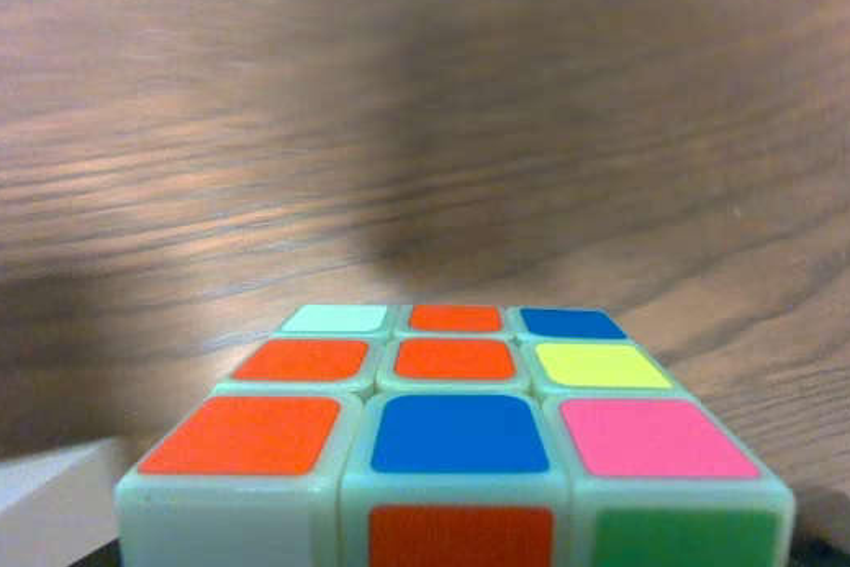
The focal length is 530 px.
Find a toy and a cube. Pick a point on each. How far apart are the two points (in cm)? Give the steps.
Toy: at (529, 462), depth ≈ 5.5 cm
Cube: at (454, 490), depth ≈ 5.2 cm
Difference in the image plane ≈ 0.8 cm
Depth difference = 5.5 − 5.2 = 0.3 cm
Straight-line distance = √(difference in the image plane² + depth difference²) = √(0.8² + 0.3²) = 0.9 cm
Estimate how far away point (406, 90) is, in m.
0.172
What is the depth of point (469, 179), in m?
0.175
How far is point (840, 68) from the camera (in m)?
0.182
